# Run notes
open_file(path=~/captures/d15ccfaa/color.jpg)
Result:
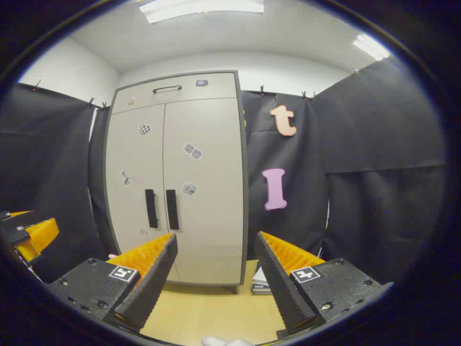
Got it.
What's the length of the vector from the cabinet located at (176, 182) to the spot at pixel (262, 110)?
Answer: about 36.5 inches
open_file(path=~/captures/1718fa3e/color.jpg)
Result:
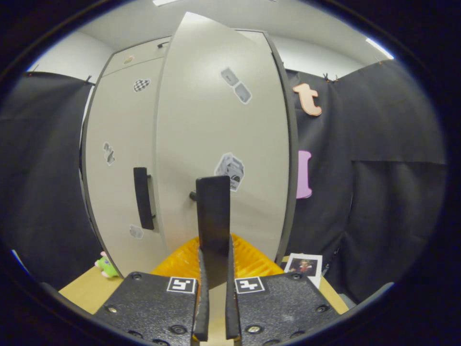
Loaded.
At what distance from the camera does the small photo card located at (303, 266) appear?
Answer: about 20.2 inches
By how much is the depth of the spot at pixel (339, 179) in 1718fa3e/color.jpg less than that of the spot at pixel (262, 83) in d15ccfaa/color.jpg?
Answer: 10.0 inches
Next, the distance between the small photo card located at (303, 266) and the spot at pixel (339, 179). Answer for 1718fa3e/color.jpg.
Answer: about 25.9 inches
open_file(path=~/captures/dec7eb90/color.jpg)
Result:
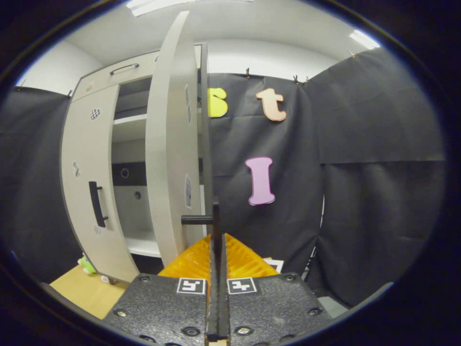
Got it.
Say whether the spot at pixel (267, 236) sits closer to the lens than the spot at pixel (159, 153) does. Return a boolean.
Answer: false
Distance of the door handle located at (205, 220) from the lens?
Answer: about 5.0 inches
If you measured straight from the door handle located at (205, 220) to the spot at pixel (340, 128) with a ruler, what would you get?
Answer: about 38.4 inches
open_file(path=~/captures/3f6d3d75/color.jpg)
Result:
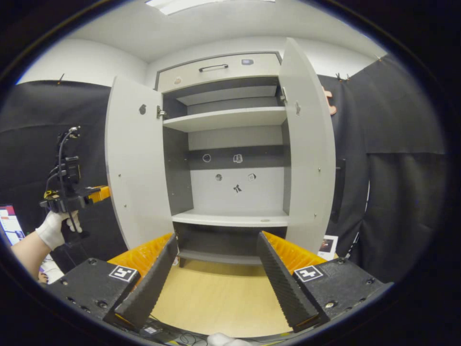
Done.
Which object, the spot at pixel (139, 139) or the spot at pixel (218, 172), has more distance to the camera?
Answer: the spot at pixel (218, 172)
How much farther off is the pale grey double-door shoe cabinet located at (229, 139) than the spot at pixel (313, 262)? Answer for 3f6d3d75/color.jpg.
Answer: about 28.2 inches
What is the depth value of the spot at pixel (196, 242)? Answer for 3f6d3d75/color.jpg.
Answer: about 30.2 inches
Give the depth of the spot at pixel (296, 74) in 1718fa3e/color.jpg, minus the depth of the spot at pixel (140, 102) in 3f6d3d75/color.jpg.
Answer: 15.7 inches
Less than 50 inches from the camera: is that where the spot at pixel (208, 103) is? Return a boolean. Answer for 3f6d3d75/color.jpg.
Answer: true
